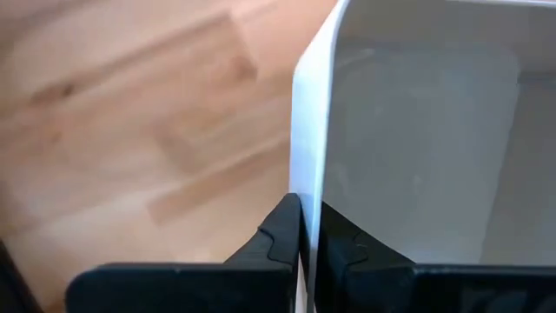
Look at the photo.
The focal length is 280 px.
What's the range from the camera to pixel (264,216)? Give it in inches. 7in
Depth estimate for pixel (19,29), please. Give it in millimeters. 159mm
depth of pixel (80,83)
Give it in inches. 7in
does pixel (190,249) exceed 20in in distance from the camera no
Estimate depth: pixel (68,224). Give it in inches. 7in
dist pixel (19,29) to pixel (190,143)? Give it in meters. 0.11m
